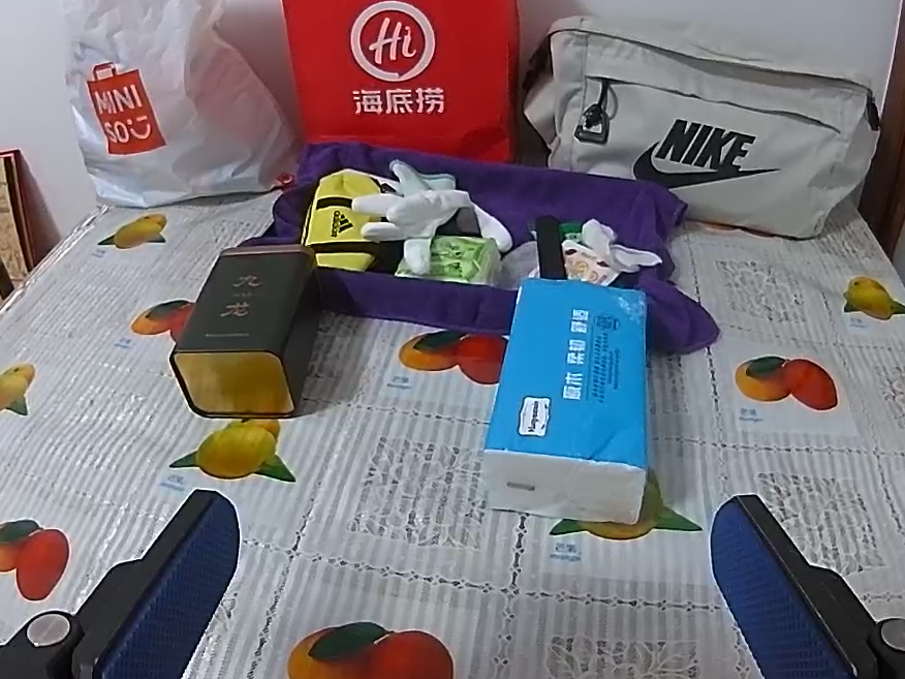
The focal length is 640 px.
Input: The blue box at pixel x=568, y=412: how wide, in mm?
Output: Best guess: 85 millimeters.
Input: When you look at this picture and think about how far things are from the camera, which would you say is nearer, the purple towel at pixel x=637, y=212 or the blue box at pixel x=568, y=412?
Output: Pretty sure it's the blue box.
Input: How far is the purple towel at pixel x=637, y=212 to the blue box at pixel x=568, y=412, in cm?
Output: Around 29.5 centimeters.
